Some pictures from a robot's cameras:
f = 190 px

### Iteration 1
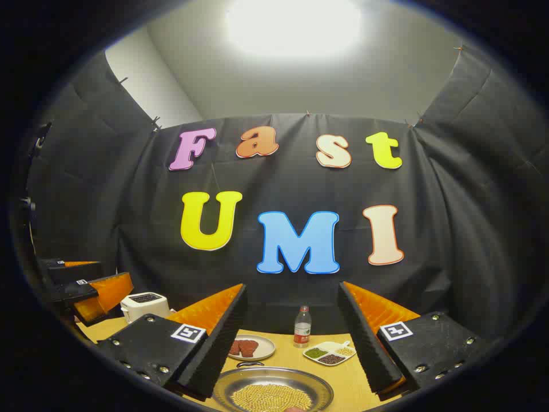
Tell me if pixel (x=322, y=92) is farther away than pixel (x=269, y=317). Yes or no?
Yes.


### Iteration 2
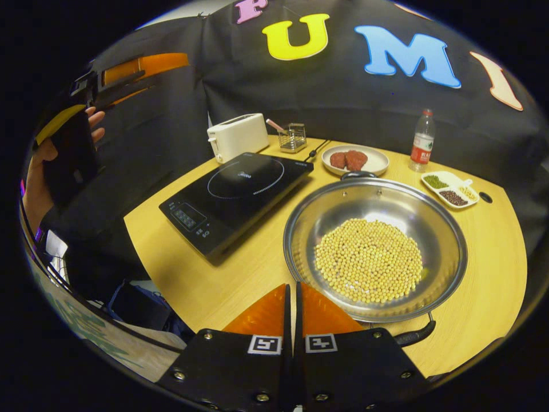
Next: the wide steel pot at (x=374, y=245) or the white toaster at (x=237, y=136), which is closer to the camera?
The wide steel pot.


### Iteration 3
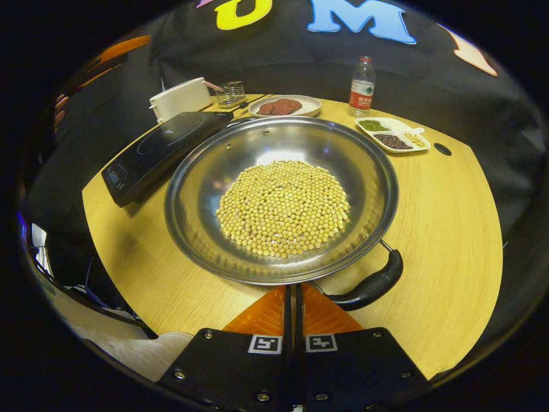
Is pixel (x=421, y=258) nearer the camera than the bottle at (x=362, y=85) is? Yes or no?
Yes.

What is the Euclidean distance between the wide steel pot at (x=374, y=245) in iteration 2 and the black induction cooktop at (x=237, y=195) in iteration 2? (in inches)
Around 11.0 in.

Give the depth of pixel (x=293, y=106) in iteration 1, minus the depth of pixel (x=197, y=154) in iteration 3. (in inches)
83.0 in.

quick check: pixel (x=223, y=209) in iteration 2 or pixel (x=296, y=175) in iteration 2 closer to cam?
Pixel (x=223, y=209) in iteration 2.

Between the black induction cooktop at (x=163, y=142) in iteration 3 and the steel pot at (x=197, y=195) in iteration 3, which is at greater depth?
The black induction cooktop.

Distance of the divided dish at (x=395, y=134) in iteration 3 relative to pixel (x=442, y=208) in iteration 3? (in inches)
Around 9.0 in.

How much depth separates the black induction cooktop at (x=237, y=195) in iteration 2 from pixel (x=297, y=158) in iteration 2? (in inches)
Around 7.9 in.

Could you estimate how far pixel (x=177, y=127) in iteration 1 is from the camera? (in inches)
Around 39.9 in.

